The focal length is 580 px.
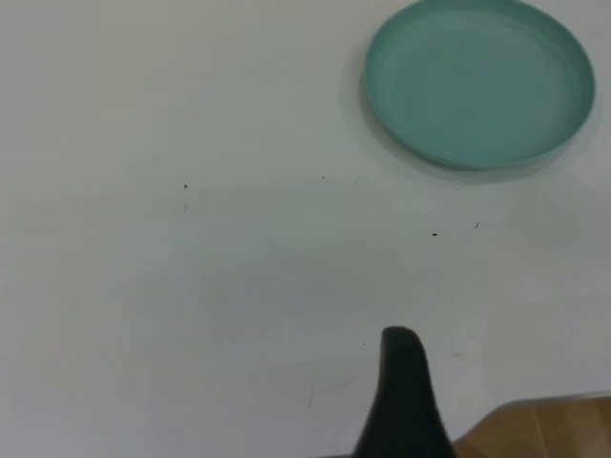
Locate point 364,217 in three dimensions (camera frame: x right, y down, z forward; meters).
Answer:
(0.043, -0.016, 0.477)

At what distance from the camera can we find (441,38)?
21.91 inches

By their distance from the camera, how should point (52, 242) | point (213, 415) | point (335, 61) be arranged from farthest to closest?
point (335, 61), point (52, 242), point (213, 415)

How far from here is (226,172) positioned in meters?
0.501

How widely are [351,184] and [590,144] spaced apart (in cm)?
20.5

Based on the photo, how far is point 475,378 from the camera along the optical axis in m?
0.418

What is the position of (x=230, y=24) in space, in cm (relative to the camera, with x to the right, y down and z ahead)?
(-8.0, -20.8, 57.6)

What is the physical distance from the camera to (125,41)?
1.871 feet

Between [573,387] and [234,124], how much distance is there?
344mm

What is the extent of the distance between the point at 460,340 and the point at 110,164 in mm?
324

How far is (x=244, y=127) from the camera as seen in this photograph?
1.710 ft

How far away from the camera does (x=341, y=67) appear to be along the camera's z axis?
54.8 centimetres

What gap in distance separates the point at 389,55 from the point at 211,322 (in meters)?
0.296

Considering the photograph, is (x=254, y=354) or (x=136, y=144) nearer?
(x=254, y=354)

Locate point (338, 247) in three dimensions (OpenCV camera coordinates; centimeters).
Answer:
(2.1, 0.9, 46.6)

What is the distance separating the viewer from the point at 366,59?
52.8cm

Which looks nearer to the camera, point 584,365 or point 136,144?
point 584,365

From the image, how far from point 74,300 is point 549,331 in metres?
0.357

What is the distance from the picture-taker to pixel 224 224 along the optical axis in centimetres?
47.9

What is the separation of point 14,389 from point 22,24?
14.44 inches

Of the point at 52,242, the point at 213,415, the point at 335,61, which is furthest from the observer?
the point at 335,61

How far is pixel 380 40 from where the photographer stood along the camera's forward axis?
54.2 centimetres

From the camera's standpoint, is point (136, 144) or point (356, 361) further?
point (136, 144)
